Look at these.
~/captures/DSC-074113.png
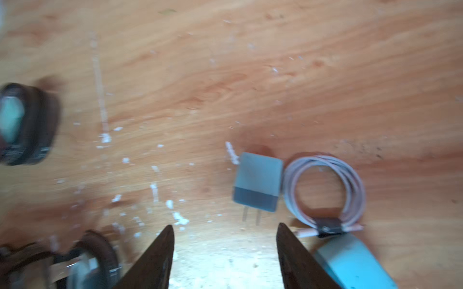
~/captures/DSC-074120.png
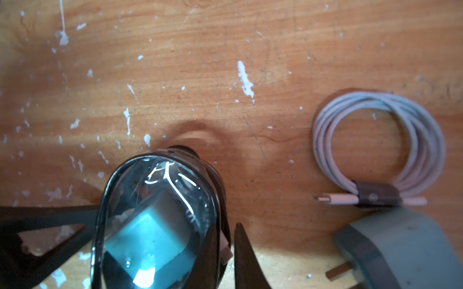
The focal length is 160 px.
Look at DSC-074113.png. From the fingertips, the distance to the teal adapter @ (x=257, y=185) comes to 6.2 cm.
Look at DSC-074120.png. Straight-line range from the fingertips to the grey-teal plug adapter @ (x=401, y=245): 9.0 cm.
